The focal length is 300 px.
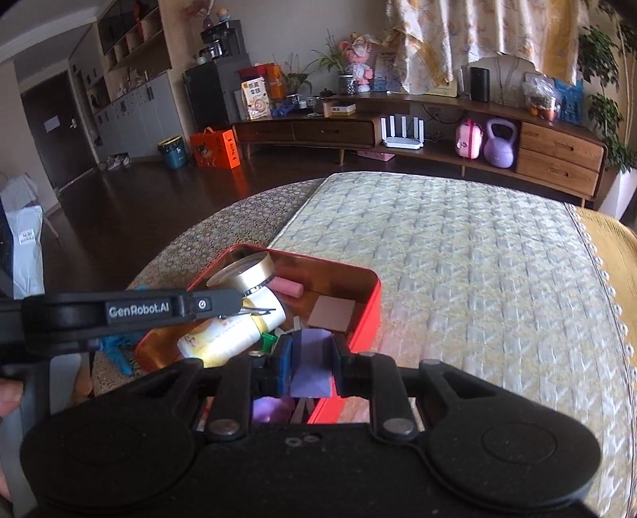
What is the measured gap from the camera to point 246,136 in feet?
6.802

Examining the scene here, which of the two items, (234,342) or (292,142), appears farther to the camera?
(292,142)

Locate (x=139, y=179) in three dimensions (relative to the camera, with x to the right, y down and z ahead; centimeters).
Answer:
(-179.4, -95.2, 258.8)

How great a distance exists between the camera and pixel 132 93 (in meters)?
2.423

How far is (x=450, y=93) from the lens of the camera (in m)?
1.356

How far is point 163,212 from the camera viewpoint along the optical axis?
1798 millimetres

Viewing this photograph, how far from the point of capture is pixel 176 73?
206.0 cm

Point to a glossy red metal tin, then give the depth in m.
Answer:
(368,314), 0.243 m

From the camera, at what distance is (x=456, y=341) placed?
0.268 metres

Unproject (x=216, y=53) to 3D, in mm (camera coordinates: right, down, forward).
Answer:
(-771, -1757, 1816)

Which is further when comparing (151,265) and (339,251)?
(151,265)

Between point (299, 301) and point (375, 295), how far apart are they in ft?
0.355

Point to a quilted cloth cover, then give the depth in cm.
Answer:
(477, 259), 35.3 cm

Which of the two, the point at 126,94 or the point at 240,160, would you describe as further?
the point at 126,94

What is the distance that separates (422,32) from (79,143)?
5001 mm

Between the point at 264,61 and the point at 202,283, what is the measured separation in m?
2.332

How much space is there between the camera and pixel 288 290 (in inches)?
13.10

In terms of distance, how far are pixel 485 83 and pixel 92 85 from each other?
4.840 m

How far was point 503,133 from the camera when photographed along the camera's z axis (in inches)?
47.28
